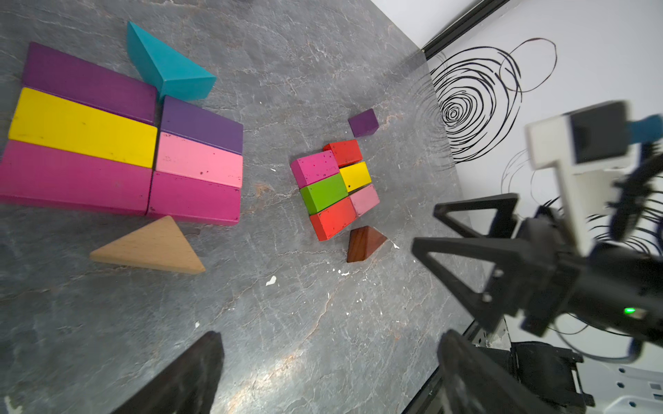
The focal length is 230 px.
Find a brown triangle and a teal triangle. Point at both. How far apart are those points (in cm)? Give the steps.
Brown triangle: pixel (367, 239), depth ~ 27.4 cm
Teal triangle: pixel (166, 69), depth ~ 16.4 cm
Difference in the image plane ~ 20.4 cm
Depth difference = 27.4 - 16.4 = 11.0 cm
Distance = sqrt(difference in the image plane**2 + depth difference**2) = sqrt(20.4**2 + 11.0**2) = 23.2 cm
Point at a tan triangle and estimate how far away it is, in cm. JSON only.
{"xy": [155, 247], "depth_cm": 13.7}
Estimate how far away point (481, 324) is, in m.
0.17
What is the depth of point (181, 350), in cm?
15.7
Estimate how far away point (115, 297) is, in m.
0.14
